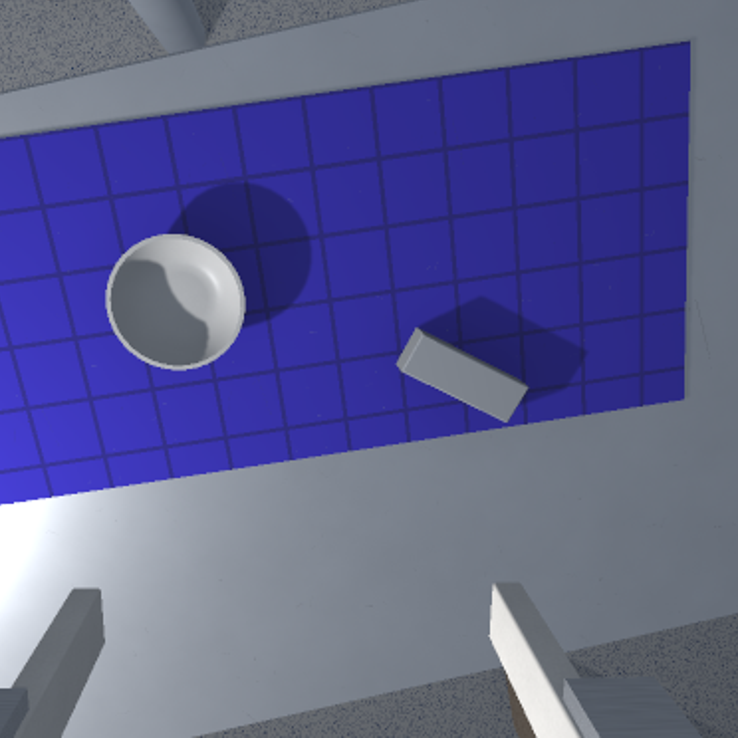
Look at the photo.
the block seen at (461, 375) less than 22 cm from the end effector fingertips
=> No
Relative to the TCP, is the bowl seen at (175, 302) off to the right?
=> No
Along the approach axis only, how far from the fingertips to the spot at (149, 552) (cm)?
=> 30.6
